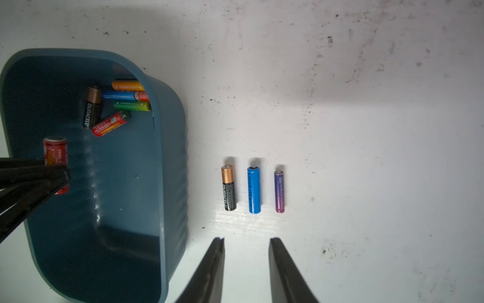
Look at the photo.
Horizontal and vertical move so the jaws point at the red battery @ (121, 117)? 13.9 cm left, 3.4 cm up
Move the jaws to point at the copper-and-black battery @ (91, 116): how far each way? 18.2 cm left, 3.2 cm up
Which side would I find the blue battery @ (252, 171) on relative to my fingers, left or right? right
how far left or right do the fingers have to go to be in line with the black-and-copper battery @ (227, 169) 1.7 cm left
How far is the blue battery @ (252, 171) in front of your fingers, counting only the gripper's forward direction? ~9.1 cm
What's the camera depth reading for the slim purple battery @ (278, 174)? ~18.0 cm
Quick one: is the slim purple battery @ (278, 174) leftward of the tool tip? no
